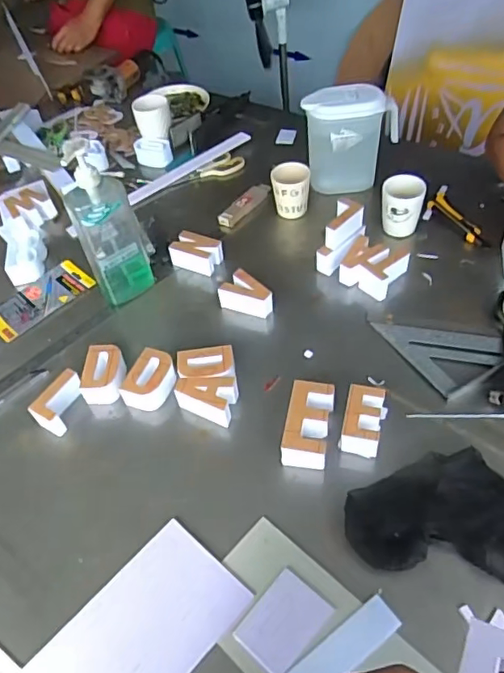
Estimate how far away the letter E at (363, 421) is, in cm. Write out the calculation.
Edges: (371, 386), (357, 456)
Real size ≈ 9.8 cm
Size in pixels = √((371 - 357)² + (456 - 386)²) = 71 px
Focal length ≈ 540 px
Distance from the camera = focal length · real size / size in pixels = 540 · 9.8 / 71 = 74.5 cm
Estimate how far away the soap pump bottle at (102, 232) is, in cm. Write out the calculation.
Edges: (69, 140), (135, 298)
Real size ≈ 27.9 cm
Size in pixels = √((135 - 69)² + (298 - 140)²) = 171 px
Distance from the camera = focal length · real size / size in pixels = 540 · 27.9 / 171 = 88.1 cm
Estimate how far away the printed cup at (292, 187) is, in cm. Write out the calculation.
Edges: (290, 161), (290, 220)
Real size ≈ 11.5 cm
Size in pixels = 220 - 161 = 59 px
Distance from the camera = focal length · real size / size in pixels = 540 · 11.5 / 59 = 105.3 cm
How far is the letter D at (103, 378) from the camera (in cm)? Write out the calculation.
Edges: (103, 344), (103, 405)
Real size ≈ 9.3 cm
Size in pixels = 405 - 344 = 61 px
Distance from the camera = focal length · real size / size in pixels = 540 · 9.3 / 61 = 82.3 cm
